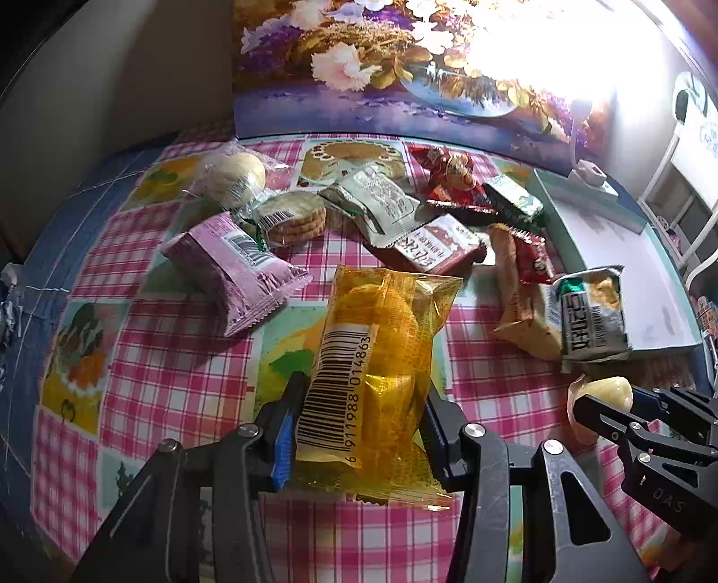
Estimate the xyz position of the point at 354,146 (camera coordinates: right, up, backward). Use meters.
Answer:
(-0.005, 0.195, -0.293)

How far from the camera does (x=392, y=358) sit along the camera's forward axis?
9.9 cm

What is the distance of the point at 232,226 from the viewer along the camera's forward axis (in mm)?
174

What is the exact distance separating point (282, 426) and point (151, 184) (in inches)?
14.78

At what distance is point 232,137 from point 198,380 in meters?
0.359

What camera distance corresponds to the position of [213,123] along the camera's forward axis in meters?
0.360

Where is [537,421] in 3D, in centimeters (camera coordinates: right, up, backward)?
(11.8, -7.5, -14.2)

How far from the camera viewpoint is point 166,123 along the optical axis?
349 mm

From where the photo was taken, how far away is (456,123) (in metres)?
0.298

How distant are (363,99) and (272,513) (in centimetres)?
42.2

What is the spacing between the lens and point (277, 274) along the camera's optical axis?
0.538 ft

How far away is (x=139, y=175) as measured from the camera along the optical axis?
0.930 feet

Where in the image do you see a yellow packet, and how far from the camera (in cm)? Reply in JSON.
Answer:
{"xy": [382, 359], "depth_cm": 9.8}

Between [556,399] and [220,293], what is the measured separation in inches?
9.15

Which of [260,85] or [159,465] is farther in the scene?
[260,85]

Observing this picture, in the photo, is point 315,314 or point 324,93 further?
point 324,93

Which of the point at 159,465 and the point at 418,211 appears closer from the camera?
the point at 159,465

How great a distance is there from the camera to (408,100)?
0.281 m
